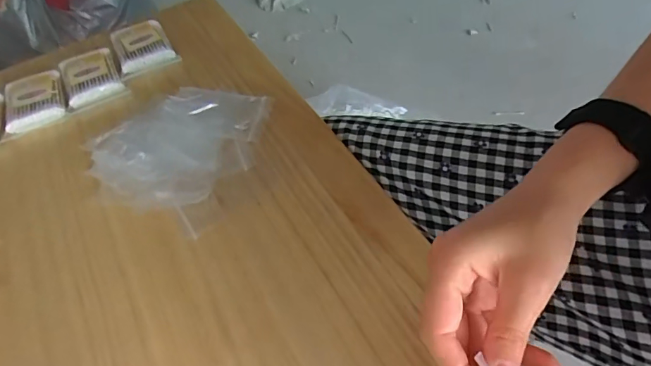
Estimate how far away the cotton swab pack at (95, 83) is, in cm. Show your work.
Edges: (64, 87), (116, 67)
Physical span ≈ 6.2 cm
Apparent span = sqrt((116 - 64)^2 + (87 - 67)^2) = 56 px
Focal length ≈ 440 px
Distance from the camera = focal length * physical span / apparent span = 440 * 6.2 / 56 = 48.7 cm
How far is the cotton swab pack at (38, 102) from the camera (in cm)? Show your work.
Edges: (57, 70), (6, 133)
Physical span ≈ 8.7 cm
Apparent span = sqrt((57 - 6)^2 + (133 - 70)^2) = 81 px
Distance from the camera = focal length * physical span / apparent span = 440 * 8.7 / 81 = 47.3 cm
